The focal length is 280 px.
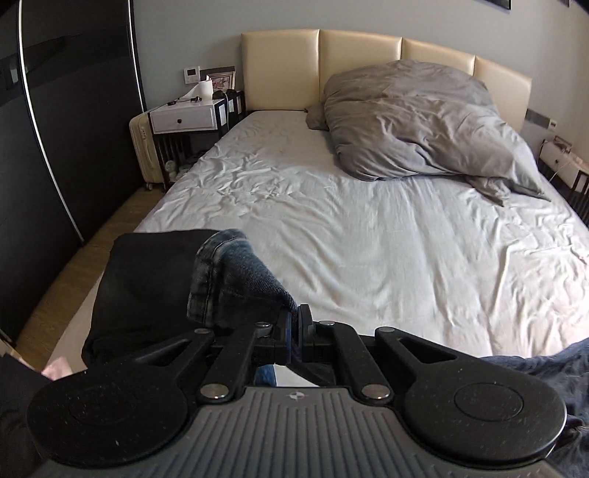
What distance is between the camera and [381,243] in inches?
24.84

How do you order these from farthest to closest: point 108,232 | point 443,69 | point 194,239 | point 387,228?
point 108,232, point 443,69, point 387,228, point 194,239

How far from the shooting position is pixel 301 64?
1.31 meters

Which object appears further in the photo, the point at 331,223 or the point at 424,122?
the point at 424,122

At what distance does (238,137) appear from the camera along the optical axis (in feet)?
3.90

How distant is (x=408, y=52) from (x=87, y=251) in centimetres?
215.4

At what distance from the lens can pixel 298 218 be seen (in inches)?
27.79

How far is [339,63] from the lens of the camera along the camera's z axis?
1.27m

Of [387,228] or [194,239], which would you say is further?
[387,228]

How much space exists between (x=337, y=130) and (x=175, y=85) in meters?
1.34

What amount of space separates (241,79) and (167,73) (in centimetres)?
57.3

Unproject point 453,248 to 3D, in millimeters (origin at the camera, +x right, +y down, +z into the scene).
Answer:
(400, 7, 617)

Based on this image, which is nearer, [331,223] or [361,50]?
[331,223]

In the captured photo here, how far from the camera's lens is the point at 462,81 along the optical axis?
98.2 cm

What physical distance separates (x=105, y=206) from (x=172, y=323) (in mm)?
1615

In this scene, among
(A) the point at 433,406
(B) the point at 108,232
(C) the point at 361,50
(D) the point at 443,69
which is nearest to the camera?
(A) the point at 433,406

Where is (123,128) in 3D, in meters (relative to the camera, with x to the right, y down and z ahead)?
(-1.152, -0.783, 1.458)

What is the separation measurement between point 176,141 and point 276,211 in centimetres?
128.0

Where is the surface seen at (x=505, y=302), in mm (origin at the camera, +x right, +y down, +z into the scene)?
(470, 128, 474)

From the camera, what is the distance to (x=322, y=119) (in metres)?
1.23

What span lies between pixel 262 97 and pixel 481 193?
130.9 cm

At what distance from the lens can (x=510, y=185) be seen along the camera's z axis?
0.82m

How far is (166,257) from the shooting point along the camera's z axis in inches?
13.56
